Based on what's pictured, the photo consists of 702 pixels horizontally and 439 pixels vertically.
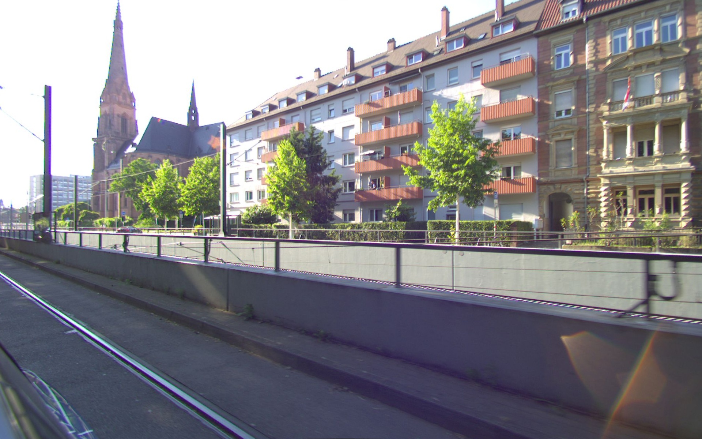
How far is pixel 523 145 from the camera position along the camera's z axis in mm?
26832

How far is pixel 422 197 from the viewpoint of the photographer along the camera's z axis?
3321 cm

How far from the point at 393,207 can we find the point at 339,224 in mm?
6211

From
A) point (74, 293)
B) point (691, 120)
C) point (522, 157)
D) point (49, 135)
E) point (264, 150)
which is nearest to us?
point (74, 293)

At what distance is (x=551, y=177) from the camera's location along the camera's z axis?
26.5 meters

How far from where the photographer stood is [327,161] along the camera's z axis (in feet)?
136

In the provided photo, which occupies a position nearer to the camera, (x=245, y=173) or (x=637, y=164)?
(x=637, y=164)

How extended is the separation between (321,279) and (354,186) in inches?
1114

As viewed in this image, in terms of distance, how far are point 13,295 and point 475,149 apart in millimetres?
21731

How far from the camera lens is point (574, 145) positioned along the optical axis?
83.8 ft

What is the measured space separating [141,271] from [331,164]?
29311 mm

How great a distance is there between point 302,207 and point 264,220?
14186 mm

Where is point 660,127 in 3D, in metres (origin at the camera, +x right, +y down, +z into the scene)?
(18.28, -5.11, 21.17)

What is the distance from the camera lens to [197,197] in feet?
133

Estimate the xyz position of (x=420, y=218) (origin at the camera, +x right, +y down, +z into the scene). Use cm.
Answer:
(685, 6, 3346)

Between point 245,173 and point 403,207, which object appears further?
point 245,173

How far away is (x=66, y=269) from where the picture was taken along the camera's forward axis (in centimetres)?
1156

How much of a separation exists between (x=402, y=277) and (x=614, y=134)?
20763mm

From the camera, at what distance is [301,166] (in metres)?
32.1

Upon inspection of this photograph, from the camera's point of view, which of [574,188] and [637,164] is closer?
[637,164]

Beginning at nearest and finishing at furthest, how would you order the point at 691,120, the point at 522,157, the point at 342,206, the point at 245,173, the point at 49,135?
the point at 49,135 < the point at 691,120 < the point at 522,157 < the point at 342,206 < the point at 245,173

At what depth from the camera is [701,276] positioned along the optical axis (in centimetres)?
785

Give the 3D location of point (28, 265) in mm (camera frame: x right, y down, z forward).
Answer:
(-11853, 1715, 13637)
